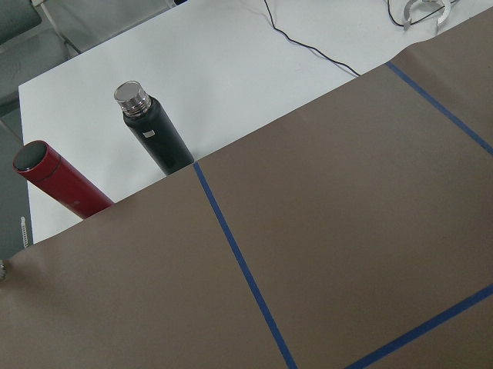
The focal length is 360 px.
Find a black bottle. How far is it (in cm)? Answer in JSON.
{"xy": [146, 118], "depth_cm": 60.8}
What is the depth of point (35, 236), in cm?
77.9
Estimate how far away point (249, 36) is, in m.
0.958
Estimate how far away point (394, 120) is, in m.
0.593
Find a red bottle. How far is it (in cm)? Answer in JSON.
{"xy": [38, 163], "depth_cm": 55.8}
